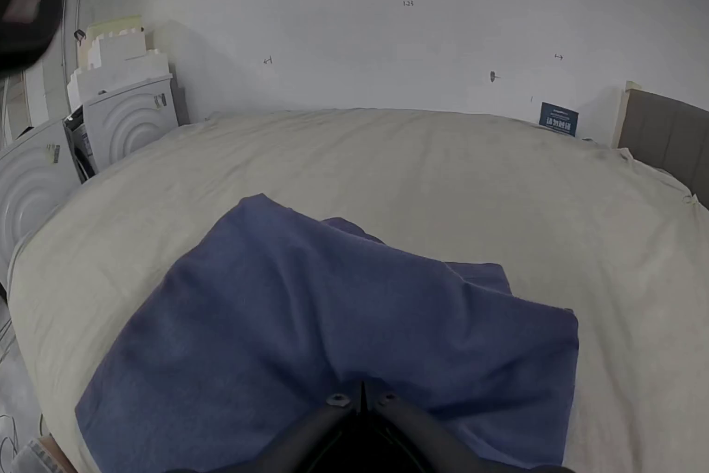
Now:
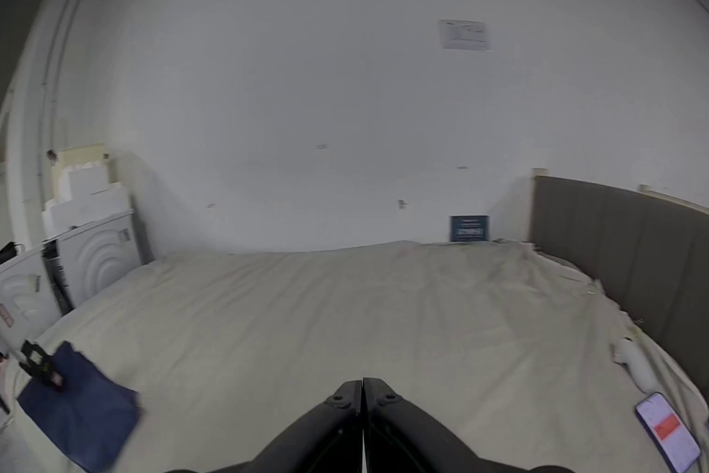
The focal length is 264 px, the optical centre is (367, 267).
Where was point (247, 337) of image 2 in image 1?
[344, 149]
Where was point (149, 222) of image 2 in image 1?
[189, 87]
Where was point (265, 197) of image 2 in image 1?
[336, 50]
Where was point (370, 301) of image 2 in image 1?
[489, 141]
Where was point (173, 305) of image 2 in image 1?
[225, 140]
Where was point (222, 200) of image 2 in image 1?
[283, 54]
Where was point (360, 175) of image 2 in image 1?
[451, 38]
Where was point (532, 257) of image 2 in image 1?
[629, 159]
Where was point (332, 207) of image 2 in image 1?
[416, 67]
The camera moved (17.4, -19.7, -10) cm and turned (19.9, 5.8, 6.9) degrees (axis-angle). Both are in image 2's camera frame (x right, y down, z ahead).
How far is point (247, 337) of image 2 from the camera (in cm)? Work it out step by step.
Match in image 1: (344, 149)
Lens distortion: too large to triangulate
Depth by eye ≈ 54.6 cm
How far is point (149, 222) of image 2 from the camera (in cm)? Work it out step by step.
Match in image 1: (189, 87)
Lens distortion: too large to triangulate
Depth by eye ≈ 130.2 cm
